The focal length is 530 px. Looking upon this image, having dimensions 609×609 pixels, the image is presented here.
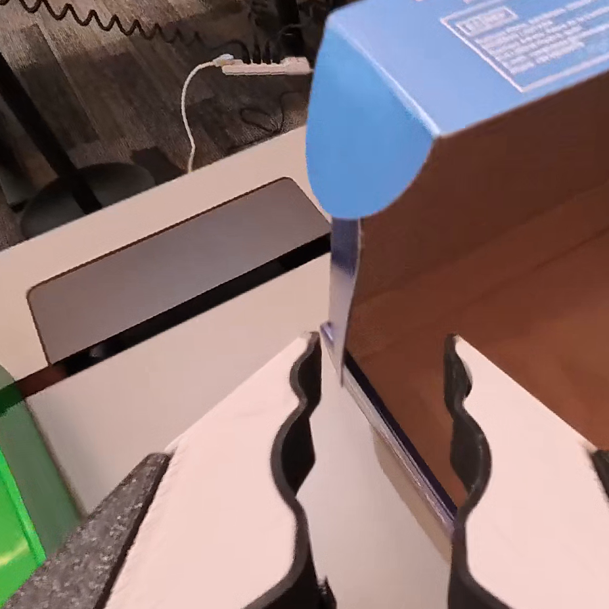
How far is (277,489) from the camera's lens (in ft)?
0.272

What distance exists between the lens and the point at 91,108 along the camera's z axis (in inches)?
83.27

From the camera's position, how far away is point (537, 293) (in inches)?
15.62

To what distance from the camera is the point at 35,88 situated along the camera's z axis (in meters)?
2.267

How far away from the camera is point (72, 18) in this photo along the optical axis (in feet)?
8.537

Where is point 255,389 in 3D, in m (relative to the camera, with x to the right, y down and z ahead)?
(-0.009, 0.019, 0.112)

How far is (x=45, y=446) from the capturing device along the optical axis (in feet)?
1.300

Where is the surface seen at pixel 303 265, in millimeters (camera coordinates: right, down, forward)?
(4, -26, 467)

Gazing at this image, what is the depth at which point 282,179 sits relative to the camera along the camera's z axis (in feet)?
1.793

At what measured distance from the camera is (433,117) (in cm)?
12.2

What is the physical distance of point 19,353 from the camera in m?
0.462

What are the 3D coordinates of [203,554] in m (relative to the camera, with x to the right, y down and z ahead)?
(-0.014, 0.036, 0.073)
